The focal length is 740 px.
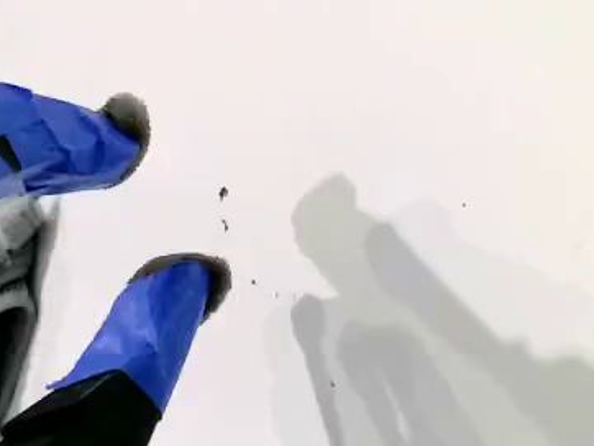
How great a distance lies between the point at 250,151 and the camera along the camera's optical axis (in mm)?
199

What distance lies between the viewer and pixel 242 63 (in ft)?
0.682

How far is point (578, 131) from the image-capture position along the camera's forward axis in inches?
4.79

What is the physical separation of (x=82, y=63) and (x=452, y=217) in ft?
0.760

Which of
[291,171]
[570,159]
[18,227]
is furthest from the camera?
[18,227]

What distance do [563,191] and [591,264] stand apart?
1.3 centimetres

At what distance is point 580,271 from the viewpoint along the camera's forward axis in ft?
0.388

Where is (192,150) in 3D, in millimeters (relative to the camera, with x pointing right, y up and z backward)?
(-32, 22, -226)

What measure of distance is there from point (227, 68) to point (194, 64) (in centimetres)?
2.2

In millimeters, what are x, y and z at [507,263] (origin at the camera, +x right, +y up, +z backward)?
(36, -7, -129)

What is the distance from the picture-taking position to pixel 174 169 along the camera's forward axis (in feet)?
0.767

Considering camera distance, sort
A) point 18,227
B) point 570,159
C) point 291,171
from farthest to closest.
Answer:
point 18,227 > point 291,171 > point 570,159

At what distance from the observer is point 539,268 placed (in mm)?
124

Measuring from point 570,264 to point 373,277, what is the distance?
0.044 metres

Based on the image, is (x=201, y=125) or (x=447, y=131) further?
(x=201, y=125)

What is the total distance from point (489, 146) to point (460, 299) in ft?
0.092

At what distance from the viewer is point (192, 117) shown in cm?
22.9

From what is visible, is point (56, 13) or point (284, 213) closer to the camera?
point (284, 213)

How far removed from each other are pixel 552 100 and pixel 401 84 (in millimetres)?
37

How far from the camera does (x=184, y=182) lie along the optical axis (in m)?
0.227

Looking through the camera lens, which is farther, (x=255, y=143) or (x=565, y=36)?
(x=255, y=143)

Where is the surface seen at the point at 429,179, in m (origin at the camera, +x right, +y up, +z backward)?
(0.026, 0.008, -0.145)

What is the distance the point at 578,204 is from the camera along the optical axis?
120 mm
